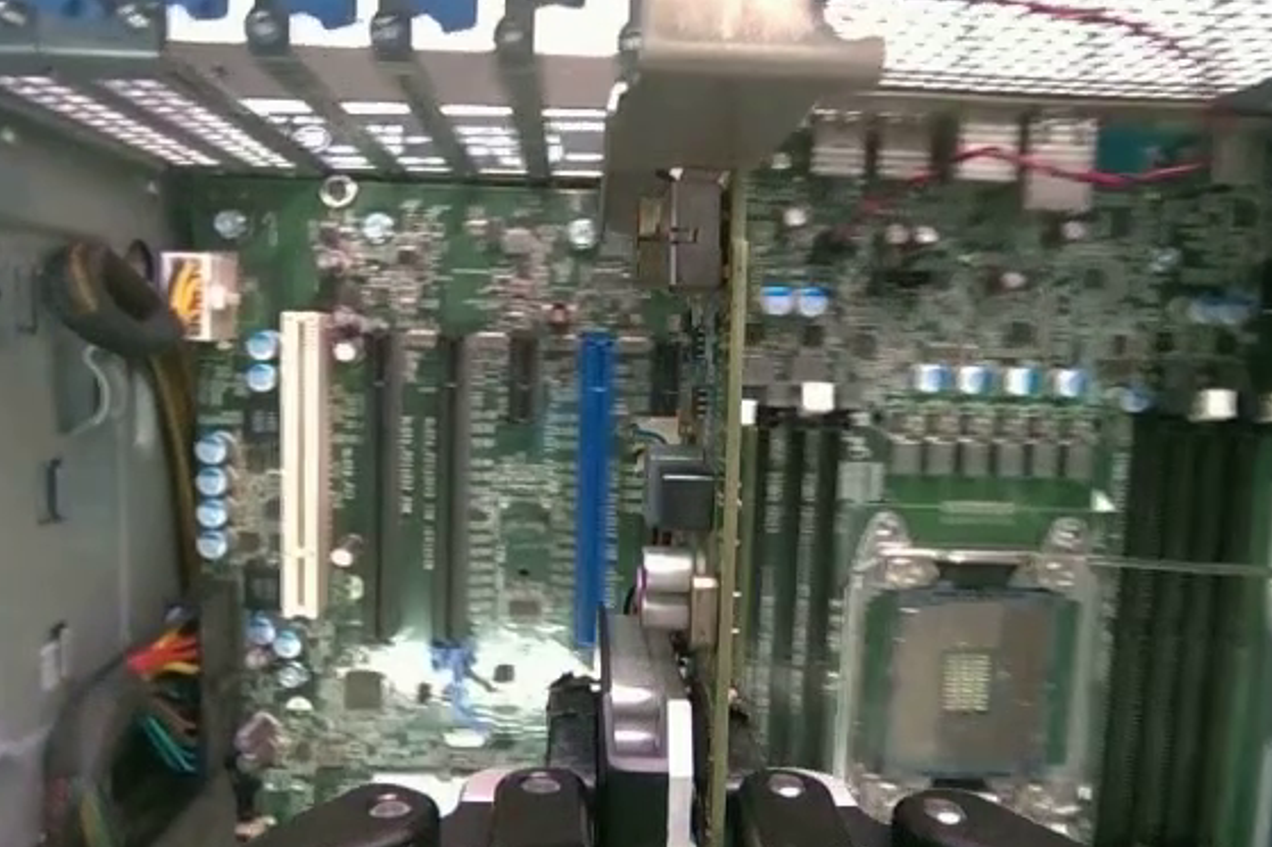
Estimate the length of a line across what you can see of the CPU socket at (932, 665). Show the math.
Physical size ≈ 7.9 cm
Edges: (843, 660), (1097, 675)
Apparent size = √((1097 - 843)² + (675 - 660)²) = 254 px
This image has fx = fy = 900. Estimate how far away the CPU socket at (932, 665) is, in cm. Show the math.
Depth = focal length · physical size / apparent size = 900 · 7.9 / 254 = 28.0 cm
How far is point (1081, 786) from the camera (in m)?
0.272
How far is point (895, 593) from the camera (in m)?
0.265
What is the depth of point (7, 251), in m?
0.184
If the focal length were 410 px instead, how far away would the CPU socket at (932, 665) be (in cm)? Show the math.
Depth = focal length · physical size / apparent size = 410 · 7.9 / 254 = 12.8 cm
